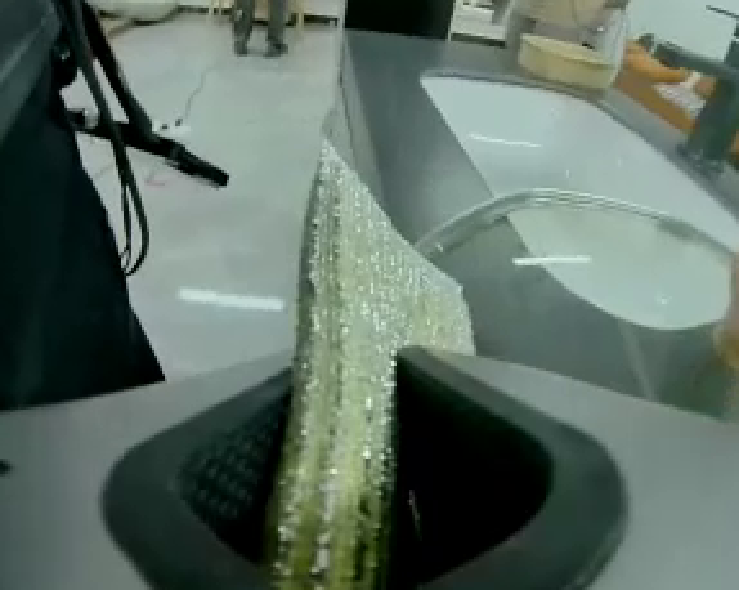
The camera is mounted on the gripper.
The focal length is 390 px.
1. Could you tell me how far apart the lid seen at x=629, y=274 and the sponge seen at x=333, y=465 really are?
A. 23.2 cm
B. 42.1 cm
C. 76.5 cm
A
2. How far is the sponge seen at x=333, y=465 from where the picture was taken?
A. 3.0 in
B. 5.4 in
A
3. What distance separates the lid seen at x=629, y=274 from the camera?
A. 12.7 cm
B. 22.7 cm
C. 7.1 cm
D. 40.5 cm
B
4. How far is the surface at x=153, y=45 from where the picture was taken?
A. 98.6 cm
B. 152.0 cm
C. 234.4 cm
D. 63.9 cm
C
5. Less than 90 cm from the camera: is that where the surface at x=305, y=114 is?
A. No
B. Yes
A
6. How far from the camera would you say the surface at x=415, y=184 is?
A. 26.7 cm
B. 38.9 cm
A
